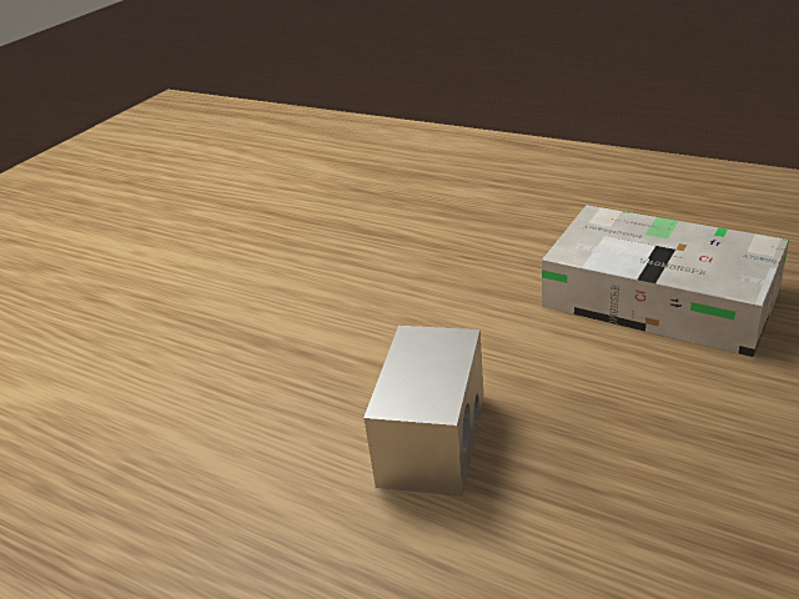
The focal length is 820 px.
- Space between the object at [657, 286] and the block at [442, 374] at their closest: 164 mm
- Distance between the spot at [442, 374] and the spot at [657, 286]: 264 mm
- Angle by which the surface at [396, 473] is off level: 90°
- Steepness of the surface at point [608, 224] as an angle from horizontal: 0°
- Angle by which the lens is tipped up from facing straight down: 56°
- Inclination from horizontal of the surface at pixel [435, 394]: 0°
